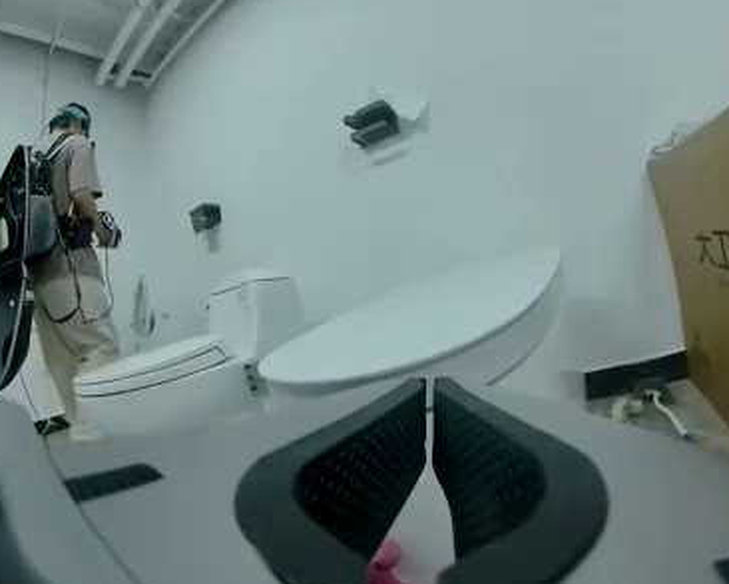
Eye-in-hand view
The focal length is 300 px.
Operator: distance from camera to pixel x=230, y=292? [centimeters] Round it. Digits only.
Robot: 108
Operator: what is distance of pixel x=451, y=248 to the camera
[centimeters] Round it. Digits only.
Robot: 92
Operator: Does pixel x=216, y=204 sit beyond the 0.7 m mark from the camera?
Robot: yes
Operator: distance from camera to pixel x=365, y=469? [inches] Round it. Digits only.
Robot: 3
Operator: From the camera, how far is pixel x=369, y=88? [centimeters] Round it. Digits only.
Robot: 95
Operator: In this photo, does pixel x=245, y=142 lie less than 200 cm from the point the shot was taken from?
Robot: yes
